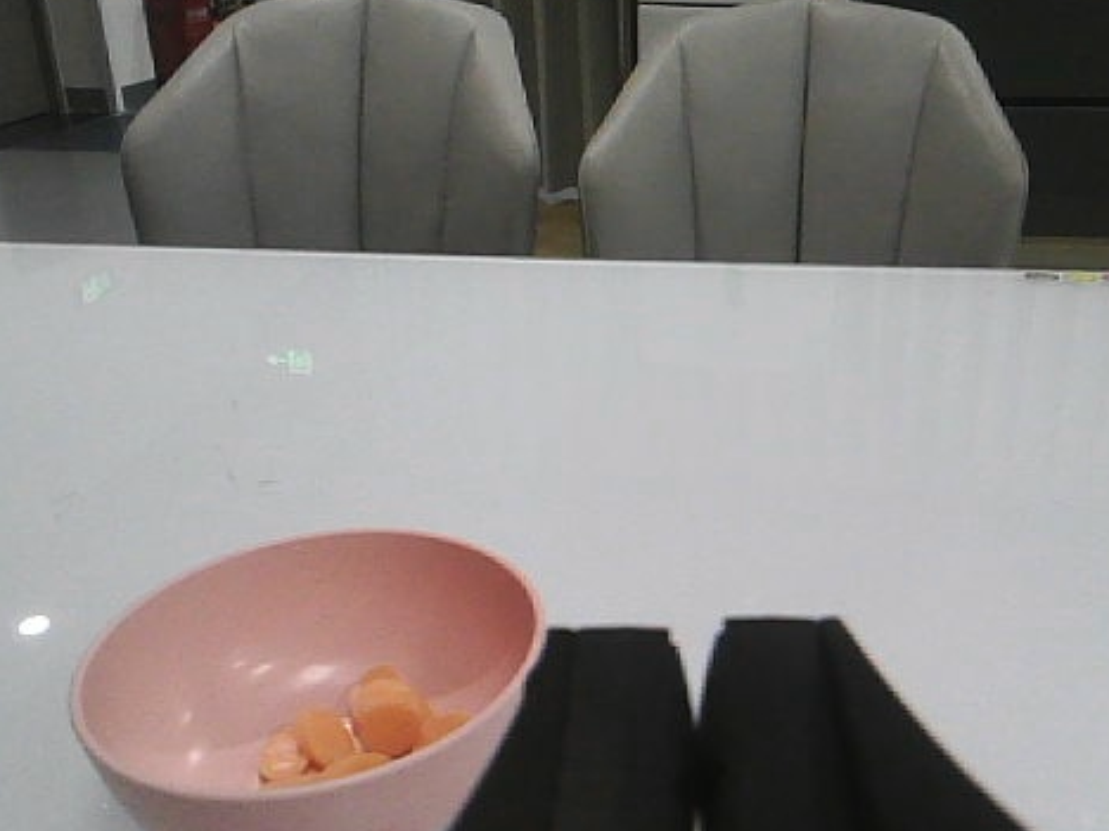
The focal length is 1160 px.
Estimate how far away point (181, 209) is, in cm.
135.3
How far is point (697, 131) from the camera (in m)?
1.315
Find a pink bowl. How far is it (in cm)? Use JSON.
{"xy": [261, 633], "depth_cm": 39.7}
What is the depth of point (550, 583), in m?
0.490
